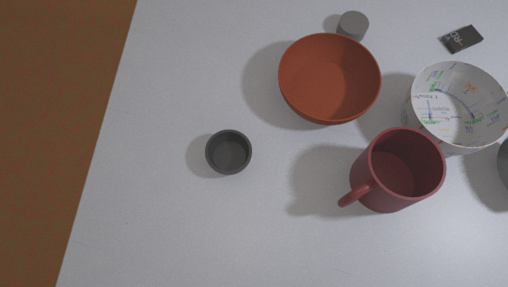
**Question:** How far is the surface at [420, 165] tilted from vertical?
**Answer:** about 0°

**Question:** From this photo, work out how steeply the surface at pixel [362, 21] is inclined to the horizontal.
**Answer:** about 0°

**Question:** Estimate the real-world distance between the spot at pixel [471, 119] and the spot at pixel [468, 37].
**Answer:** about 13.3 centimetres

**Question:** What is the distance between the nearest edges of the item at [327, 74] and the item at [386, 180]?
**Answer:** about 3.7 centimetres

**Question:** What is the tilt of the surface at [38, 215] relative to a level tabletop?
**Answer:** about 0°

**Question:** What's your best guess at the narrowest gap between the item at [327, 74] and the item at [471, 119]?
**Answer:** about 3.2 centimetres

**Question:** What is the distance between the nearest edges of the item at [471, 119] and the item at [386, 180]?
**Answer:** about 1.5 centimetres

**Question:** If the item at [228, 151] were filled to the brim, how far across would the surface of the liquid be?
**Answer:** about 5.1 centimetres

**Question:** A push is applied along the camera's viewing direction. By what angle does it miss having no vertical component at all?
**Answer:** about 69°

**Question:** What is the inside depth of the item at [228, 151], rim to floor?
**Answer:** about 1.9 centimetres

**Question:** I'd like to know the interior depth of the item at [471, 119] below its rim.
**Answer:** about 5.7 centimetres

